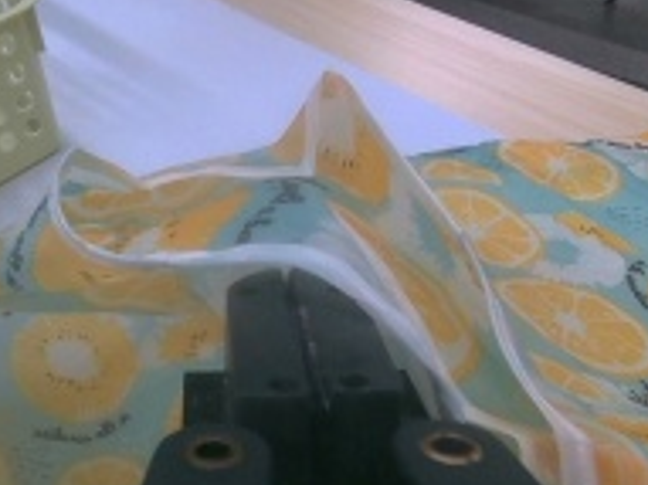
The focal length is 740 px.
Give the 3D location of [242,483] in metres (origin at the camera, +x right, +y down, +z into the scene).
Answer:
(-0.007, 0.022, 0.065)

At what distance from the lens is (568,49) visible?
1.65m

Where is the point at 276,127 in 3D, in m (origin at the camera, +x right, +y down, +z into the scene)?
(-0.025, -0.058, 0.379)

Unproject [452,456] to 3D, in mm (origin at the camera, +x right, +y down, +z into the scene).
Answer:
(12, 21, 73)

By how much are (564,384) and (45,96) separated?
26.1 cm

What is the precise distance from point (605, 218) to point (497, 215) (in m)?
0.04

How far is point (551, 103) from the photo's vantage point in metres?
0.42

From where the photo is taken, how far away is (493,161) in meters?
0.34

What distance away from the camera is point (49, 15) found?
18.42 inches

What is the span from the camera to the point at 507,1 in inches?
70.71

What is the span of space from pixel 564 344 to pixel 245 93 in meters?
0.22

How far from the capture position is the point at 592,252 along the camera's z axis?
30.4cm

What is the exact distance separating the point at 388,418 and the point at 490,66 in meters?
0.39

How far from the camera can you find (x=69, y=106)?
1.300ft

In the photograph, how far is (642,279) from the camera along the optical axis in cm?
29.1

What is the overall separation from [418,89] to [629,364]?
0.702 ft

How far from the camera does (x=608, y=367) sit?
263mm
